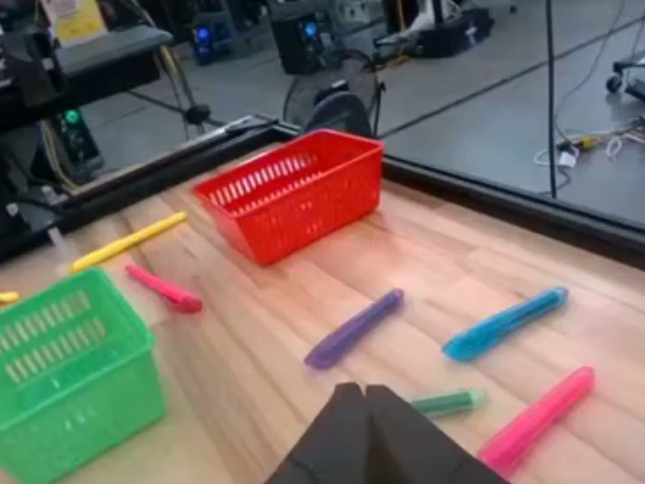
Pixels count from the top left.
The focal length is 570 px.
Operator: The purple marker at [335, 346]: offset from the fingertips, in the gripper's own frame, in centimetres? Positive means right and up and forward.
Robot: [0.6, -8.9, 23.3]
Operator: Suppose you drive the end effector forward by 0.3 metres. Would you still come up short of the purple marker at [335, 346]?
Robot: no
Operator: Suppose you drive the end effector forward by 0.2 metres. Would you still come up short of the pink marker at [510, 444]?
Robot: no
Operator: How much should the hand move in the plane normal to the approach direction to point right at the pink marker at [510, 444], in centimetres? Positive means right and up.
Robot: [8.3, -9.3]
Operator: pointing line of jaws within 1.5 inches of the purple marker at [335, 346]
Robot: no
